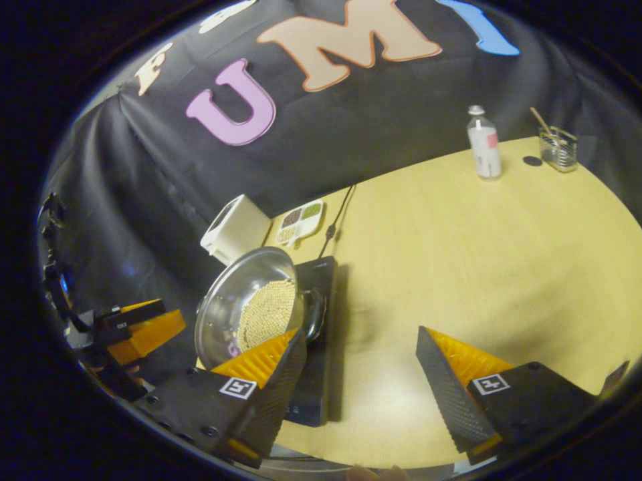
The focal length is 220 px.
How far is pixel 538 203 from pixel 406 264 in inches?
12.28

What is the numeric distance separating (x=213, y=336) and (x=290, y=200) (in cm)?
53.0

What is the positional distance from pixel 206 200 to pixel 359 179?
1.877 ft

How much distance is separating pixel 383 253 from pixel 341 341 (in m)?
0.201

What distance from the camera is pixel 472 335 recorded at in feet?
0.669

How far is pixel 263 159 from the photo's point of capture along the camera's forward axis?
1.972 feet

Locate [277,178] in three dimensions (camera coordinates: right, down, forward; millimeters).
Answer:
(-143, -221, 651)

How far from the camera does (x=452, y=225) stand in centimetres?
34.6

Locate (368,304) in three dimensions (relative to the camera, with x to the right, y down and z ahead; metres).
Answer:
(0.077, 0.122, 0.336)

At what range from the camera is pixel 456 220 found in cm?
34.7

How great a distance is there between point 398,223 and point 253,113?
0.513 meters

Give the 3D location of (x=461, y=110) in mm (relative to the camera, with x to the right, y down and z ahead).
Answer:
(343, -398, 372)

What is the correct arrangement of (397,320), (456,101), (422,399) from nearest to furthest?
1. (422,399)
2. (397,320)
3. (456,101)

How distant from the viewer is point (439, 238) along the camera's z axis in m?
0.345

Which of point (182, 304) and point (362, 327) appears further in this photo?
point (182, 304)

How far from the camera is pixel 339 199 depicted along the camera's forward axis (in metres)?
0.626

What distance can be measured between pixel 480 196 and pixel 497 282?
0.228 metres

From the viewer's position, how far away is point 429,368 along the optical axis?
0.321ft

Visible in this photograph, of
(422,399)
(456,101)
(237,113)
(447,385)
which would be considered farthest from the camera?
(237,113)

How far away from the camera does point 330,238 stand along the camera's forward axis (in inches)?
20.32

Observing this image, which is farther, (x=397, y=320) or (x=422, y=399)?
(x=397, y=320)

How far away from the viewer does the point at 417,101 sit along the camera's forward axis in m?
0.389

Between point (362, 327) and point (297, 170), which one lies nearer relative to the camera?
point (362, 327)
